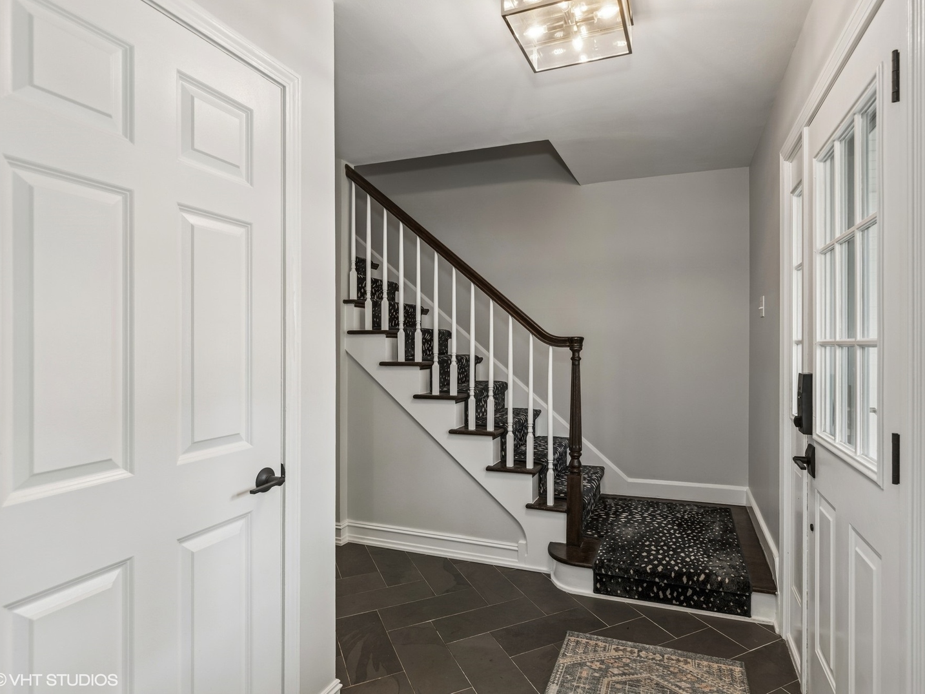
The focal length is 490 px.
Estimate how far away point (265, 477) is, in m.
1.29
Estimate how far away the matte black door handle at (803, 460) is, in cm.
166.0
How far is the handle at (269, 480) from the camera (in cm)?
132.1
